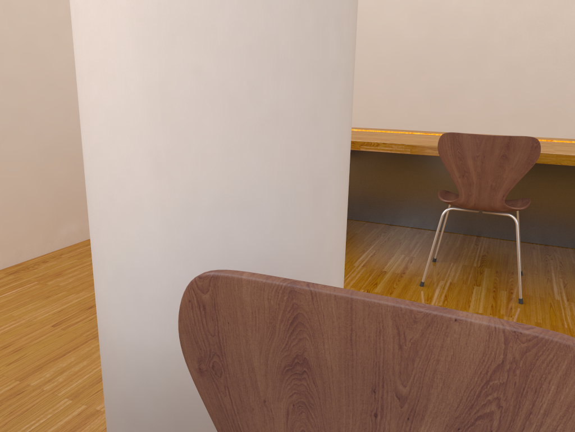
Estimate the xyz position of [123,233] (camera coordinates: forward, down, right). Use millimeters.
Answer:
(677, 24, -223)

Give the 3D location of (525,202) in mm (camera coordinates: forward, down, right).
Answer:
(2172, -58, 1037)

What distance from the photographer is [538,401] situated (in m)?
0.38

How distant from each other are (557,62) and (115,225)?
4500 millimetres

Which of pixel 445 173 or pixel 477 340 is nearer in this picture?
pixel 477 340

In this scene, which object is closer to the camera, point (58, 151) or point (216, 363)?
point (216, 363)

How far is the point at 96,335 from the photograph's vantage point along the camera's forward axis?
5.78 ft

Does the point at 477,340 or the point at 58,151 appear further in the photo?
the point at 58,151

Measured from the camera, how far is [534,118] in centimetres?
435

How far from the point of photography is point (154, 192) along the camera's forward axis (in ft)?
2.10

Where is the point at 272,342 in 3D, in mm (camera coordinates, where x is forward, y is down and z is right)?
(479, 122, -15)

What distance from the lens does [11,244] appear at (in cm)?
239

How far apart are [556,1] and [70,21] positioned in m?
3.75

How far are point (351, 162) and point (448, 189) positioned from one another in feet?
2.06

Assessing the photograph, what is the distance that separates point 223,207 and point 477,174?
167 cm

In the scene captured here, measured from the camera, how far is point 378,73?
4816 mm

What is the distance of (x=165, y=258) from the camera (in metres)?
0.66

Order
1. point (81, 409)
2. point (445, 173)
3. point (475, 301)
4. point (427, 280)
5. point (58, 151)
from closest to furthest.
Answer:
1. point (81, 409)
2. point (475, 301)
3. point (427, 280)
4. point (58, 151)
5. point (445, 173)

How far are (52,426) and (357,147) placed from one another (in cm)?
175

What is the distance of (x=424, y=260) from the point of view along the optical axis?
2.59 meters

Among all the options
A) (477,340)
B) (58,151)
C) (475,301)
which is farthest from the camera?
(58,151)

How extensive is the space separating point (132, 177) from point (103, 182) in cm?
6

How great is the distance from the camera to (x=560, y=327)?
6.20 ft
